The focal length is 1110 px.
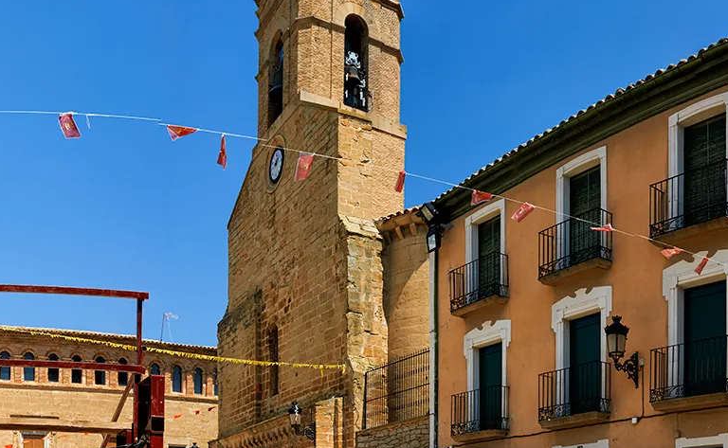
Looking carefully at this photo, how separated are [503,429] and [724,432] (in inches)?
214

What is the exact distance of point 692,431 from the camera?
53.0 feet

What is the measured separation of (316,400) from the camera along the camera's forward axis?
2768 centimetres

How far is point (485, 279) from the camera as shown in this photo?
21693 mm

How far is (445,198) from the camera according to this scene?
924 inches

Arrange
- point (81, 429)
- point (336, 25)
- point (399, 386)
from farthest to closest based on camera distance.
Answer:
1. point (336, 25)
2. point (399, 386)
3. point (81, 429)

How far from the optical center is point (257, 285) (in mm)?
33804

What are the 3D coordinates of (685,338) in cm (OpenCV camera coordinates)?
(483, 173, 1668)

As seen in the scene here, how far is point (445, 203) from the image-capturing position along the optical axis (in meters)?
23.5

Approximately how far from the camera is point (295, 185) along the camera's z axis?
31012mm

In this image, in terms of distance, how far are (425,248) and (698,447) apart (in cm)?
1168

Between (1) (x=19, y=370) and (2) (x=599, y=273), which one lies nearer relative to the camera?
(2) (x=599, y=273)

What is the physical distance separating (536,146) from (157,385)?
586 inches

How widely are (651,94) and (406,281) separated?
35.2 ft

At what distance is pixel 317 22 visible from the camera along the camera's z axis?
30342mm

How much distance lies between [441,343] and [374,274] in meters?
4.67

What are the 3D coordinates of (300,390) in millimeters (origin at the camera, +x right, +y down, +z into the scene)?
(-1688, 4408, 29124)

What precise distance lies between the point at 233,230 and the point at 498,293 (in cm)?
1720

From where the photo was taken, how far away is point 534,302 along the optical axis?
20.2 m

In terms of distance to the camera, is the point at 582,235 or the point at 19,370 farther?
the point at 19,370

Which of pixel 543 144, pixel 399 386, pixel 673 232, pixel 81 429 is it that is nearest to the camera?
pixel 81 429

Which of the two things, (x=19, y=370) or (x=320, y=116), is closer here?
(x=320, y=116)

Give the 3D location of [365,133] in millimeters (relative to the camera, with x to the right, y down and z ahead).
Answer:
(36, -2340, 29286)
